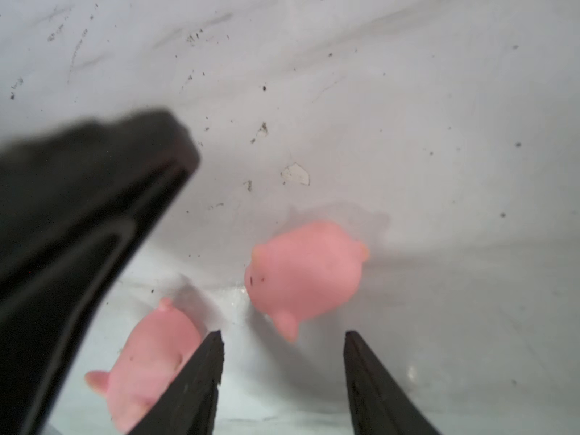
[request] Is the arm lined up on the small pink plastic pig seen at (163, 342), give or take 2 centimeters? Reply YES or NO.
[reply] NO
